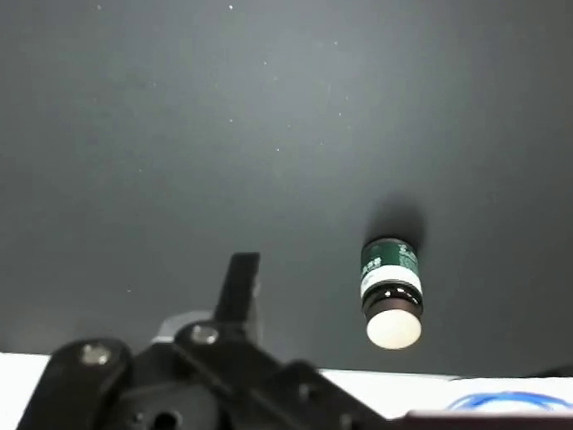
dist the bottle at pixel column 391, row 277 to the spot at column 450, row 377?
A. 27.8 cm
B. 19.7 cm
C. 39.4 cm
A. 27.8 cm
Depth estimate for the spot at column 466, row 282, please.
A. 72.4 cm
B. 349.0 cm
C. 122.3 cm
D. 206.6 cm
A. 72.4 cm
What's the distance from my viewpoint to the bottle at pixel column 391, row 277?
A. 137.3 cm
B. 62.7 cm
C. 300.4 cm
D. 657.5 cm
B. 62.7 cm
